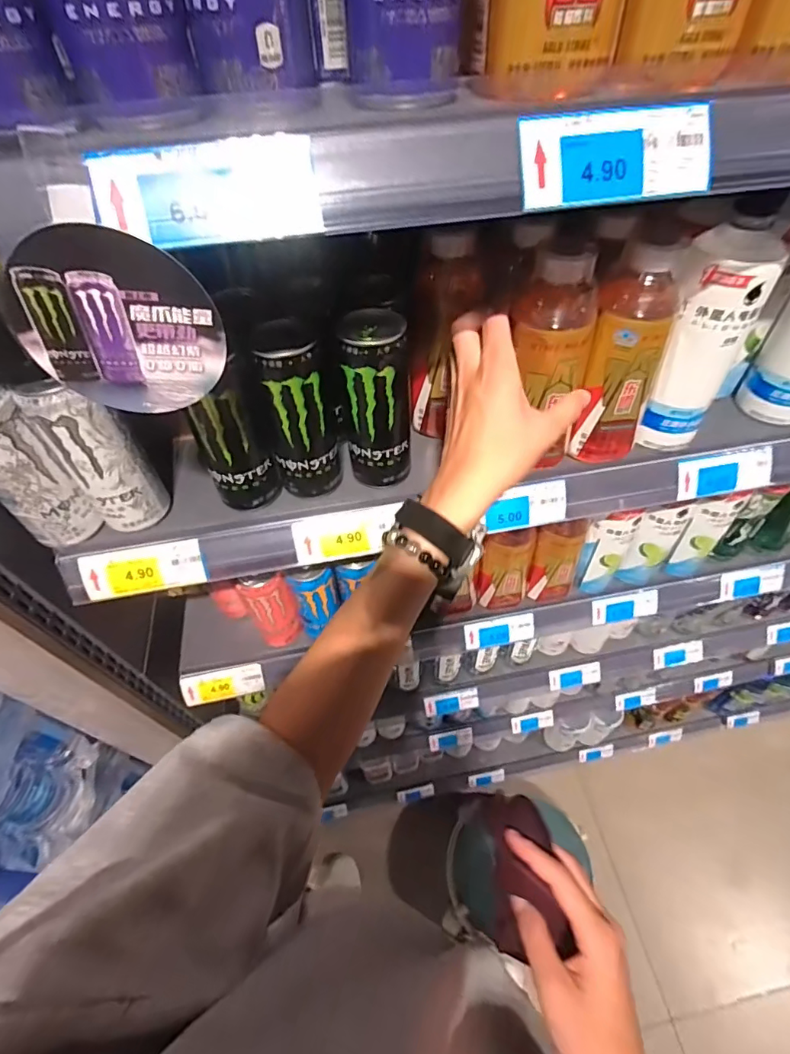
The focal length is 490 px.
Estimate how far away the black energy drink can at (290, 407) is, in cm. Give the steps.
Endpoints: (278, 318), (318, 496)
Actual span ~ 15.2 cm
Span in the image = sqrt((318 - 278)**2 + (496 - 318)**2) = 182 px
Distance from the camera = focal length * actual span / span in the image = 490 * 15.2 / 182 = 40.9 cm
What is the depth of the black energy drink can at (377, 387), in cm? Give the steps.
Endpoints: (370, 308), (377, 487)
Actual span ~ 15.1 cm
Span in the image = sqrt((377 - 370)**2 + (487 - 308)**2) = 179 px
Distance from the camera = focal length * actual span / span in the image = 490 * 15.1 / 179 = 41.3 cm
